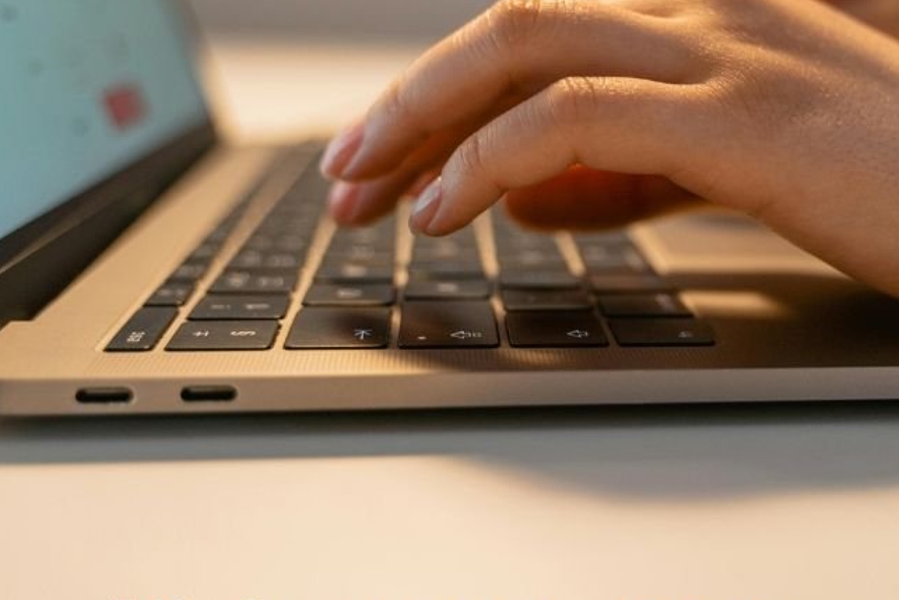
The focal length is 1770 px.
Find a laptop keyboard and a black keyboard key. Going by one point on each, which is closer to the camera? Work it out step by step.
Laptop keyboard: at (404, 287), depth ≈ 33.3 cm
Black keyboard key: at (224, 336), depth ≈ 29.4 cm
Depths: 29.4 < 33.3
Answer: black keyboard key
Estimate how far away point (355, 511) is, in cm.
26.4
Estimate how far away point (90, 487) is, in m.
0.266
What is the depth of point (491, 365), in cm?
29.1
